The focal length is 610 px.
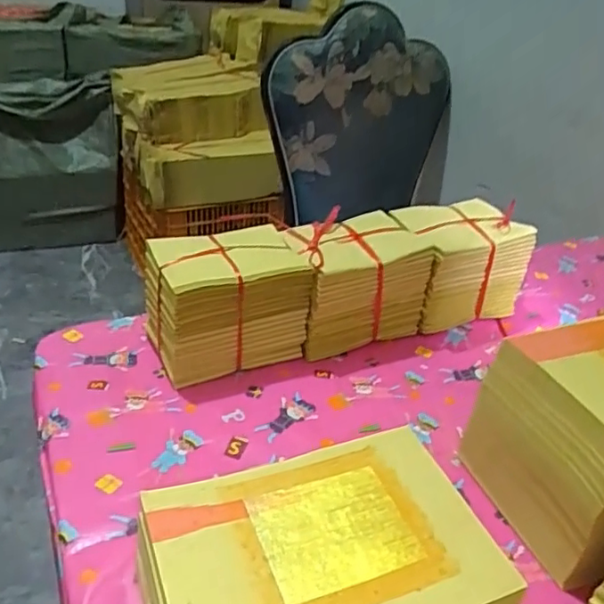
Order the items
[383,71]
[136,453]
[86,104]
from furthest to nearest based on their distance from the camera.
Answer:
[86,104], [383,71], [136,453]

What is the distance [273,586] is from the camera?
0.40 meters

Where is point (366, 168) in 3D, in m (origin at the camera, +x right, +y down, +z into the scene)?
(0.153, -0.316, 1.452)

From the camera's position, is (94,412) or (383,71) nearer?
(94,412)

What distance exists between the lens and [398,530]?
44.4 centimetres

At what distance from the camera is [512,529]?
56.1 centimetres

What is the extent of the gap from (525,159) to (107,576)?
1.32 metres

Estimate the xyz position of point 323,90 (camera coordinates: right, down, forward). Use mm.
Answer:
(44, -422, 1220)

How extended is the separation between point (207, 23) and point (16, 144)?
2.923 feet

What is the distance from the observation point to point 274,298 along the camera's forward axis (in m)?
0.68

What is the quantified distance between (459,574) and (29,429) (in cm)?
144.9

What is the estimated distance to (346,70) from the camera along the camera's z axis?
118.3cm

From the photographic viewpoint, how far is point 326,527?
44.2 centimetres

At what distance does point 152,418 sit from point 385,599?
325 mm

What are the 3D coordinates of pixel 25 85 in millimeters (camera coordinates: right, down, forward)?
(-966, -757, 2136)

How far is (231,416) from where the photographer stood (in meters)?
0.65

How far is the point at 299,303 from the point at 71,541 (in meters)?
0.33

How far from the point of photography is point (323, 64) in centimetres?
117.1

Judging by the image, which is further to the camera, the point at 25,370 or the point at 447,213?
the point at 25,370

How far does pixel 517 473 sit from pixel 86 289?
1.88 meters

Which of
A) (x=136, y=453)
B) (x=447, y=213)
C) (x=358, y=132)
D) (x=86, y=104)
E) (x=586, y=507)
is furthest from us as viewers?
(x=86, y=104)

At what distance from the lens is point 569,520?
490mm

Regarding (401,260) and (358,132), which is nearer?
(401,260)
